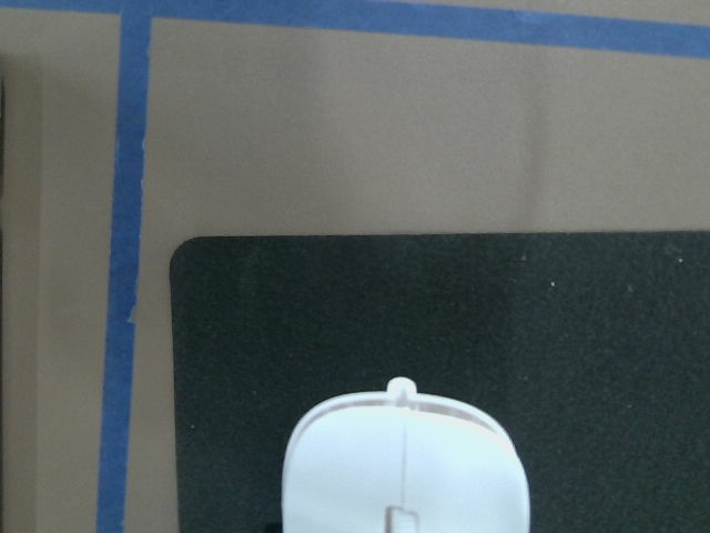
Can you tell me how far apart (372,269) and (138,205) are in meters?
0.080

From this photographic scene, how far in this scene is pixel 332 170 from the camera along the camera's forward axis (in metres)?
0.168

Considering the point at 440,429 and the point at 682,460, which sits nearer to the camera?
the point at 440,429

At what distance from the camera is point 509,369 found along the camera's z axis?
0.565 ft

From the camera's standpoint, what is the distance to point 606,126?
0.540 ft

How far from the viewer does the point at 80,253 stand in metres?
0.173

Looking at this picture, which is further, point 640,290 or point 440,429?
point 640,290

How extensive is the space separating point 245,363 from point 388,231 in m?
0.066

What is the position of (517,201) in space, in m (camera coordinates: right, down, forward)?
(0.053, -0.022, 0.168)

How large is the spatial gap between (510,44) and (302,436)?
0.135 metres

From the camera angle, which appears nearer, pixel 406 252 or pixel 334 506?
pixel 334 506

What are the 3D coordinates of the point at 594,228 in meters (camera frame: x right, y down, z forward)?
(0.078, -0.013, 0.168)

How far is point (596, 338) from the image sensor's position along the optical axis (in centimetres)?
17.0

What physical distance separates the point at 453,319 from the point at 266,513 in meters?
0.093

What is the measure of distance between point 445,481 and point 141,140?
14.1 centimetres

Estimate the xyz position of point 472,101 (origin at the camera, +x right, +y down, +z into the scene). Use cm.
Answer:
(3.8, -5.4, 16.5)

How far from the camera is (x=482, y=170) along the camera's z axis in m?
0.167

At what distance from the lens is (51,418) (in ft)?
0.584

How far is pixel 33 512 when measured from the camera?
7.13 inches

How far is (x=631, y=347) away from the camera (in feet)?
0.559
